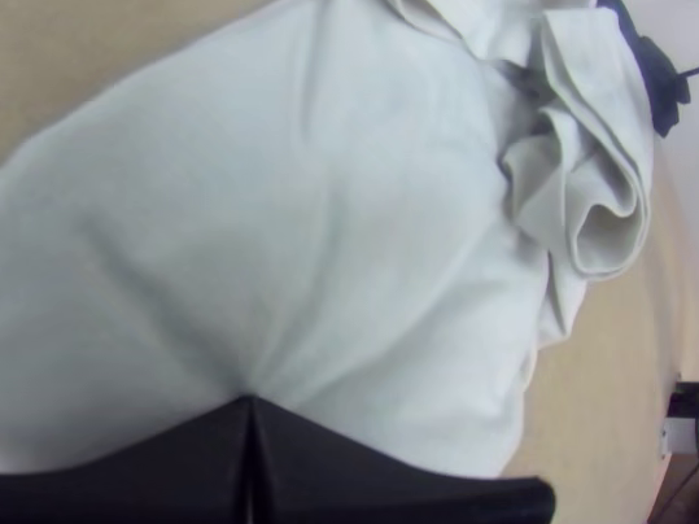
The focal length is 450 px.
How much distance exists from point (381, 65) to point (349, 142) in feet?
0.120

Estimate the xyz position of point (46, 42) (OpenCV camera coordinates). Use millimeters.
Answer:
(-81, -66, 95)

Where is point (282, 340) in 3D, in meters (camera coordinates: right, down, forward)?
(-0.017, 0.020, 0.113)

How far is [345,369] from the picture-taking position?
0.122m

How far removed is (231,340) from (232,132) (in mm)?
55

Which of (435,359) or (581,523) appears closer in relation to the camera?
(435,359)

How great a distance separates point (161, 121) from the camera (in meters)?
0.105

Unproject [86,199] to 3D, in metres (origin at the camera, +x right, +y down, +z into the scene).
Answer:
(-0.062, -0.016, 0.093)

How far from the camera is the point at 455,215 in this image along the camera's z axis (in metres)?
0.152

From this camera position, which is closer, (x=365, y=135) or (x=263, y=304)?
(x=263, y=304)

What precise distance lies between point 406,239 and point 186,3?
0.105m

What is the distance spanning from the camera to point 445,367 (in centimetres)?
13.7

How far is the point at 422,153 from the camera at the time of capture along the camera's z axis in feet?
0.492

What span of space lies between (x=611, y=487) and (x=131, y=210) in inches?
14.88

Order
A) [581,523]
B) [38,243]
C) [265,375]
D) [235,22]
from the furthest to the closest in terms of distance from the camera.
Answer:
[581,523] > [235,22] > [265,375] > [38,243]

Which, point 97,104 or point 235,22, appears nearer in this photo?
point 97,104

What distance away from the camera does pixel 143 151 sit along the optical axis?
10.2 centimetres

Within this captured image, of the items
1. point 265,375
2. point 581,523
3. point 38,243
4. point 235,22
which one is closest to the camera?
point 38,243

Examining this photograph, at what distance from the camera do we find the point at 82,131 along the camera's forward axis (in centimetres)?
9.7

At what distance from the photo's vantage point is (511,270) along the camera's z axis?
0.528 feet

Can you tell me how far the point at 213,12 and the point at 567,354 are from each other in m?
0.236

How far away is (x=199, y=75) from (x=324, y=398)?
3.76 inches

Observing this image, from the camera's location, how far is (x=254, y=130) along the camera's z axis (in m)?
0.117
